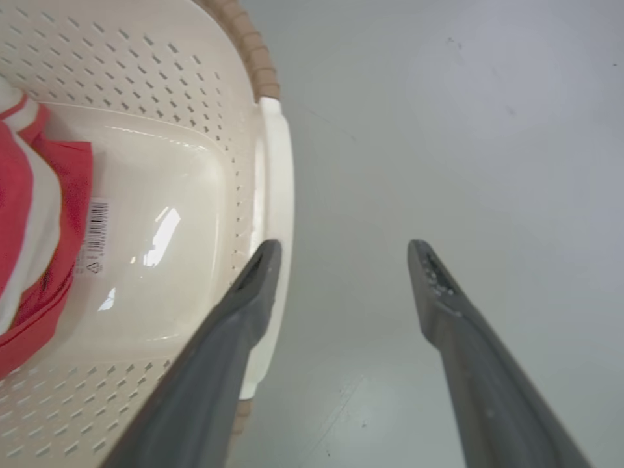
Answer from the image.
What distance is the small barcode sticker at pixel <97, 227> from the camera at? Use a full sentence.
The photo places the small barcode sticker at pixel <97, 227> at a depth of 24.9 cm.
Answer this for the image: the spot at pixel <69, 180> closer to the camera than the spot at pixel <352, 46>?
yes
closer to camera: the spot at pixel <526, 147> or the spot at pixel <108, 155>? Use a full sentence.
In the depth comparison of the spot at pixel <526, 147> and the spot at pixel <108, 155>, the closer one is the spot at pixel <108, 155>.
What's the range from the camera to the spot at pixel <106, 259>? Answer in a sentence.
The camera's distance to the spot at pixel <106, 259> comes out to 25.2 cm.
The spot at pixel <493, 38> closer than 16 cm to the lens?
no
What's the depth of the spot at pixel <364, 26> in this frame? Use a full sentence.
The depth at the spot at pixel <364, 26> is 31.1 cm.
